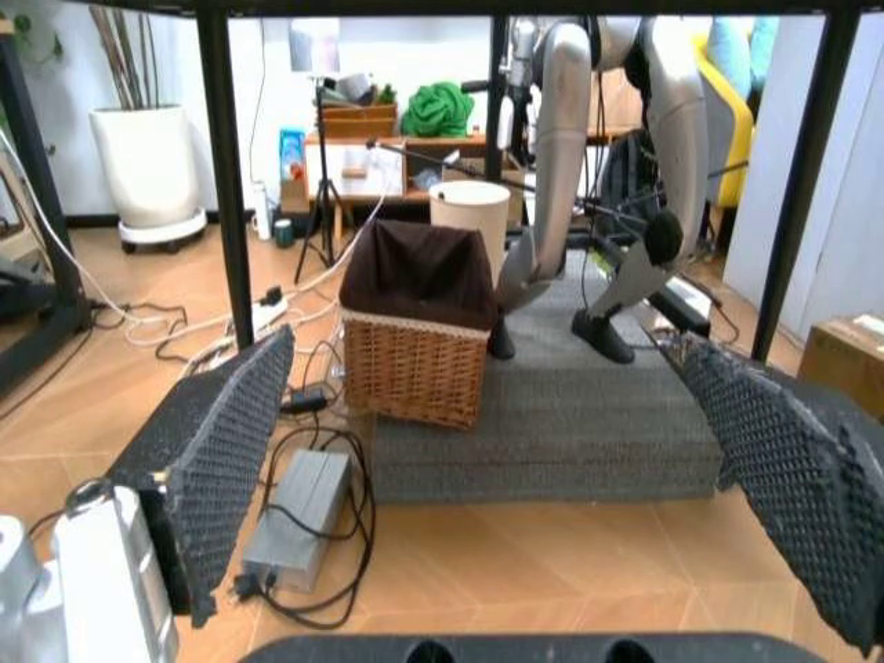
Query: Where along the depth axis is the wicker basket @ (412,369), counting from the camera in inches? Answer in a sentence.
Result: The wicker basket @ (412,369) sits about 36.8 in away.
Query: How long would the wicker basket @ (412,369) be if I held it up to a ruler in inches? Tell me briefly.
Result: 11.3 in end to end.
